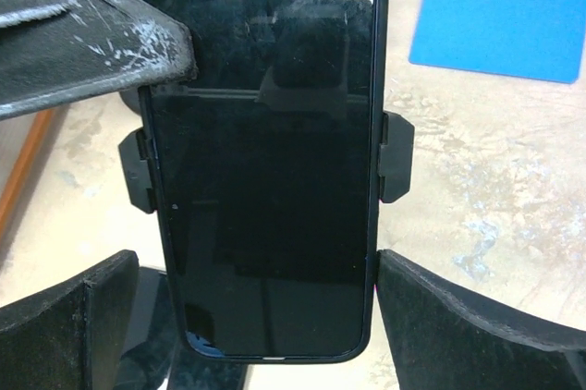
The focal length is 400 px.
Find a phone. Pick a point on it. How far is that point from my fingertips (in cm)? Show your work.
Where the fingertips would meet: at (255, 258), depth ≈ 15.0 cm
Phone: at (264, 131), depth ≈ 12.7 cm
Forward = object depth − fingertip depth = 12.7 − 15.0 = -2.3 cm
Right of the fingertips ≈ 0.3 cm
Down from the fingertips ≈ -4.2 cm
Total distance = √(forward² + right² + down²) = √((-2.3)² + 0.3² + (-4.2)²) = 4.8 cm
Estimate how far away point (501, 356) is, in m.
0.072
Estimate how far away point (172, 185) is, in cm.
13.4
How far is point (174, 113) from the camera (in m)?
0.125
